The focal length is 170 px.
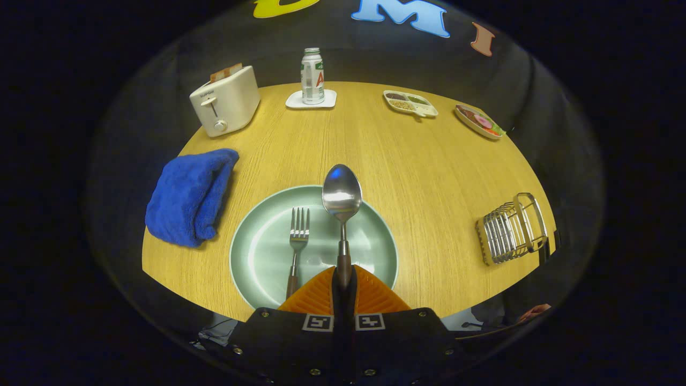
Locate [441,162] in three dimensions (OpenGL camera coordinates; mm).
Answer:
(191, 78, -311)

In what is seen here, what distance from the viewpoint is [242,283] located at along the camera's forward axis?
0.492ft

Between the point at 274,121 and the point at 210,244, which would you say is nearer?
the point at 210,244

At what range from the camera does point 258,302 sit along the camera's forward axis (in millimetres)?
140

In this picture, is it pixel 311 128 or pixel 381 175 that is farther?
pixel 311 128

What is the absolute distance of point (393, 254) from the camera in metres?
0.182

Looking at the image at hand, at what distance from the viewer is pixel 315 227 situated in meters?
0.213

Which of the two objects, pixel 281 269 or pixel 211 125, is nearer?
pixel 281 269

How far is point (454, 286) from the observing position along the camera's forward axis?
17.2cm

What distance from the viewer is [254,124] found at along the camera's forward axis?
32.9 centimetres

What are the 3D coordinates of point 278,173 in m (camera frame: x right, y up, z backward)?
(-0.111, 0.040, -0.262)

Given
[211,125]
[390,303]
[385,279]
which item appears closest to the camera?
[390,303]

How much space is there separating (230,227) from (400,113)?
485 mm

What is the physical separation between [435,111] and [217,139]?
60.8 centimetres

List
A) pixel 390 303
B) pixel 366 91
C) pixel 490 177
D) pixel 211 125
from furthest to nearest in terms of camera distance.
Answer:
1. pixel 366 91
2. pixel 490 177
3. pixel 211 125
4. pixel 390 303

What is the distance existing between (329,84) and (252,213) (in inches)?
21.97

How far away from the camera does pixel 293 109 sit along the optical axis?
37.2 cm

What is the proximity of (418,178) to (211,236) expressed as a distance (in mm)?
339

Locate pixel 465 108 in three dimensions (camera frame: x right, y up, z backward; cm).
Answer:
(46.1, 39.3, -46.9)

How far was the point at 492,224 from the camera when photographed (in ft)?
0.648

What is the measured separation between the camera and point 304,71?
0.925 ft

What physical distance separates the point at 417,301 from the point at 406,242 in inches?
3.80

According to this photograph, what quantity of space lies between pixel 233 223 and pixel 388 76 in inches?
27.82
